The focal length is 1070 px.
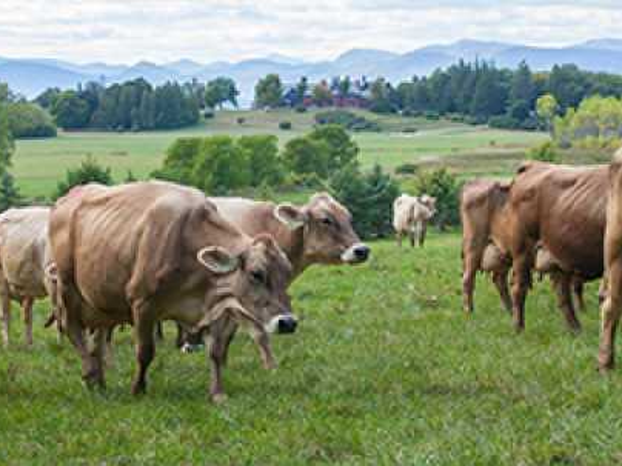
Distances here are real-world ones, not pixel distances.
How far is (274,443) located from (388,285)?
1383cm

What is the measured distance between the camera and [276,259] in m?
10.7

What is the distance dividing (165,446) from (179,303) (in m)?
2.31

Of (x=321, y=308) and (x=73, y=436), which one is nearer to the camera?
(x=73, y=436)

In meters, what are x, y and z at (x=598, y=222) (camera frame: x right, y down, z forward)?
(3.44, -0.13, 13.05)

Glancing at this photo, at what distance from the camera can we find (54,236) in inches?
476

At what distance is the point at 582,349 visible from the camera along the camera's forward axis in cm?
1239

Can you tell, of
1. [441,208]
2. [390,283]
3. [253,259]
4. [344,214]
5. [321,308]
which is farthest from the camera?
[441,208]

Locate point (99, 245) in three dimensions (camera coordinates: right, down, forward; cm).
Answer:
(-222, 13, 1116)

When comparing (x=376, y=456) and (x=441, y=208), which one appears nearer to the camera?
(x=376, y=456)

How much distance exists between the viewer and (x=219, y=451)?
8606 millimetres

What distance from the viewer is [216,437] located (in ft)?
29.8

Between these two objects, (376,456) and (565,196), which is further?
(565,196)

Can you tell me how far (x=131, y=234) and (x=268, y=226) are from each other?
17.0ft

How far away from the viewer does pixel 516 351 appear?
1265 cm

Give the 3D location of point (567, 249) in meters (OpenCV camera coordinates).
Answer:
(3.17, 0.21, 13.44)

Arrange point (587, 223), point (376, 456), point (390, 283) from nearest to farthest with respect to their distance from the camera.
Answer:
point (376, 456) < point (587, 223) < point (390, 283)

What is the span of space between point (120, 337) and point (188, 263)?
5879 millimetres

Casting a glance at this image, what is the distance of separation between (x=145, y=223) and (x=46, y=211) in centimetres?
630

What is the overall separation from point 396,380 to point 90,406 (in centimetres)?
318

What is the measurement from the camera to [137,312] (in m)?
10.7

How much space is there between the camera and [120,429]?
30.8 ft

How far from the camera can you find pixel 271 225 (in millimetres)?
15890
